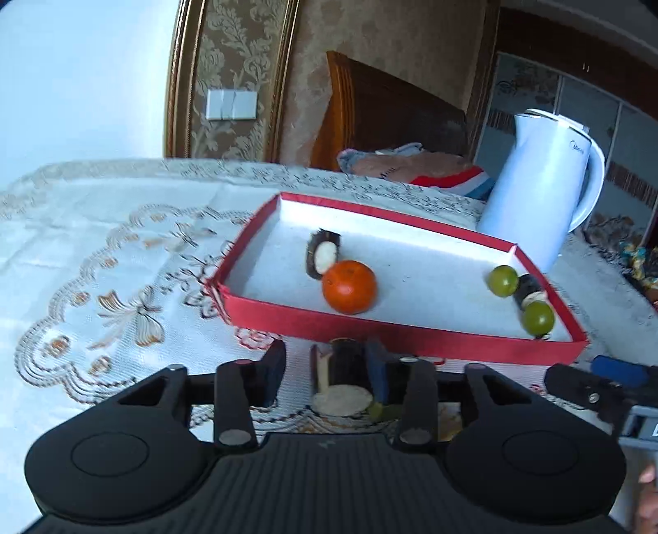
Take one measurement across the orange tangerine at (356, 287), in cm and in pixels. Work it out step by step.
Real size ~ 4.2 cm
Edge pixels: (321, 287), (377, 287)
Size in the image = 377 - 321 = 56 px
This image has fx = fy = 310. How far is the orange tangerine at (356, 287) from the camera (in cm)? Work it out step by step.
Distance from the camera = focal length * real size / size in the image = 310 * 4.2 / 56 = 23.2 cm
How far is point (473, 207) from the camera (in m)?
0.588
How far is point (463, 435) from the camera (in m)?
0.057
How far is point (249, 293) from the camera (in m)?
0.236
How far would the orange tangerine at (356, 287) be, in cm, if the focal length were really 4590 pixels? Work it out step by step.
Distance from the camera = focal length * real size / size in the image = 4590 * 4.2 / 56 = 344.2 cm
